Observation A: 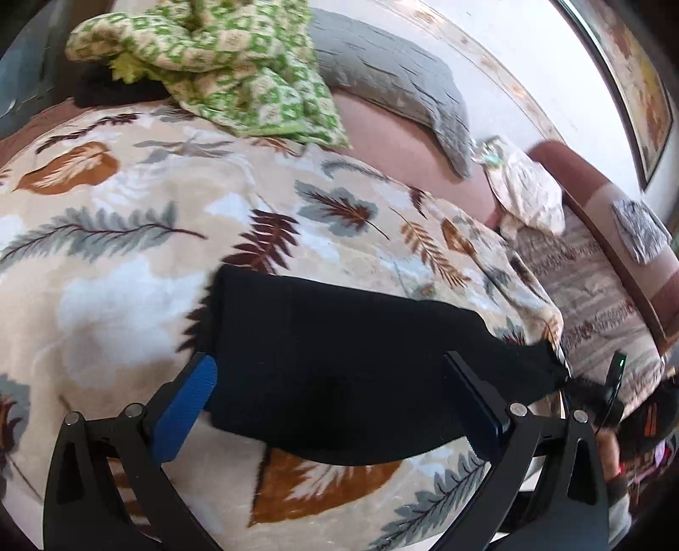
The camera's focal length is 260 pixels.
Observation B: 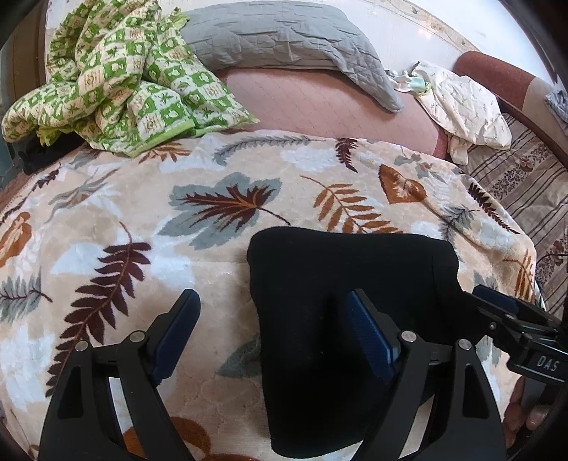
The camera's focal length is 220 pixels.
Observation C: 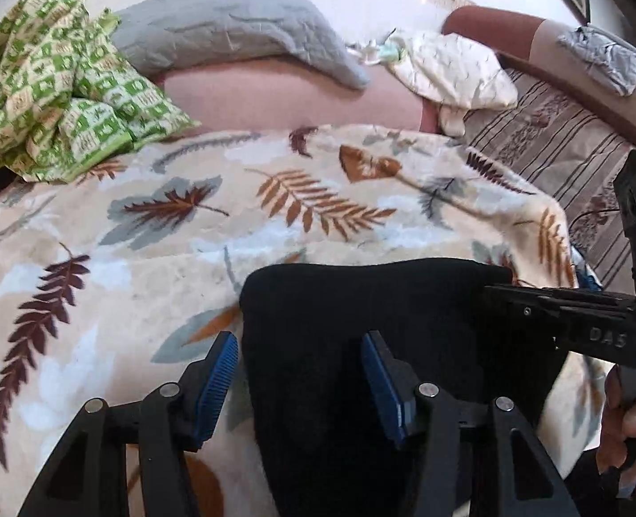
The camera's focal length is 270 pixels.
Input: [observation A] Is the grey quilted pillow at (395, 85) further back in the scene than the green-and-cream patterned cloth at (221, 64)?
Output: yes
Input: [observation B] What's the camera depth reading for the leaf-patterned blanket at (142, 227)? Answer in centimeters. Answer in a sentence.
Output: From the lens, the leaf-patterned blanket at (142, 227) is about 22 cm away.
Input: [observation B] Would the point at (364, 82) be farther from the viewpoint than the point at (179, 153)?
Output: yes
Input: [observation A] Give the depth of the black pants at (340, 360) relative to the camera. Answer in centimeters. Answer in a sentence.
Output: The camera sees the black pants at (340, 360) at a depth of 17 cm.
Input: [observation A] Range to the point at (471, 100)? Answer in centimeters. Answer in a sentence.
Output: Looking through the camera, the point at (471, 100) is about 71 cm away.
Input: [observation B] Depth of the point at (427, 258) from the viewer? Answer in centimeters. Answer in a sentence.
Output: The distance between the lens and the point at (427, 258) is 16 cm.
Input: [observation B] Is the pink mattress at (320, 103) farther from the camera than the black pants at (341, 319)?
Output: yes
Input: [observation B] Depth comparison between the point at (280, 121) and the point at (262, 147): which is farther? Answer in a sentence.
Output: From the camera's viewpoint, the farther of the point at (280, 121) and the point at (262, 147) is the point at (280, 121).
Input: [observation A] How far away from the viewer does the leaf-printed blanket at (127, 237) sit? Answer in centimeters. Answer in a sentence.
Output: Measured from the camera, the leaf-printed blanket at (127, 237) is 17 cm away.
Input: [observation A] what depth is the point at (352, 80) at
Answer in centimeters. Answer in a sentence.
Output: From the lens, the point at (352, 80) is about 48 cm away.
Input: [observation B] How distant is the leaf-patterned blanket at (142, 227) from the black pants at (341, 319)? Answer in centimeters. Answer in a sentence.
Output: The direct distance between the black pants at (341, 319) and the leaf-patterned blanket at (142, 227) works out to 22 cm.
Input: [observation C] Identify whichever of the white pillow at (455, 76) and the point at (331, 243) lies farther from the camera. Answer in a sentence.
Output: Of the white pillow at (455, 76) and the point at (331, 243), the more distant from the viewpoint is the white pillow at (455, 76).
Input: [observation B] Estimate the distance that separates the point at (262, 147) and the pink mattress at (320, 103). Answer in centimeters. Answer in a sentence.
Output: The actual distance between the point at (262, 147) and the pink mattress at (320, 103) is close to 22 cm.
